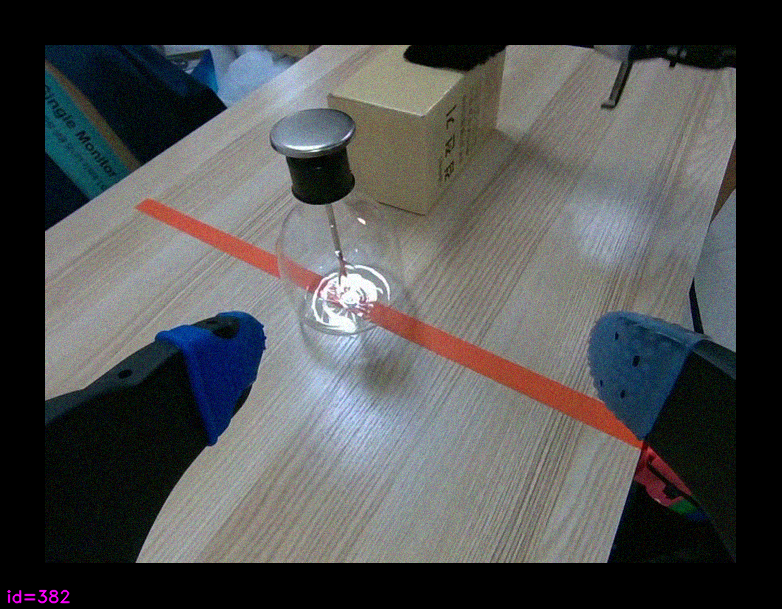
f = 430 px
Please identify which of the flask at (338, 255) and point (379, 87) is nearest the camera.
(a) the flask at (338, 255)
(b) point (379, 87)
(a)
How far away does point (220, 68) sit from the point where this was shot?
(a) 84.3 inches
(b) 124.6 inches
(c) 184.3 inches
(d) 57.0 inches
(a)
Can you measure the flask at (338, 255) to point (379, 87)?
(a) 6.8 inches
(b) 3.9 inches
(a)
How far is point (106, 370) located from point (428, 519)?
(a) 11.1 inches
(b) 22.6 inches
(a)
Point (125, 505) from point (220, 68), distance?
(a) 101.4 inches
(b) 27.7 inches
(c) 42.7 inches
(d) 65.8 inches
(a)
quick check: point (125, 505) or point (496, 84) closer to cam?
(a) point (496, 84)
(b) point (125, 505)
(b)
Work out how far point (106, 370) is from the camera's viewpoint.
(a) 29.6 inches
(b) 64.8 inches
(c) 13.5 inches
(c)
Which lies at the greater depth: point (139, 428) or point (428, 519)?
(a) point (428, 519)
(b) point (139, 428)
(a)
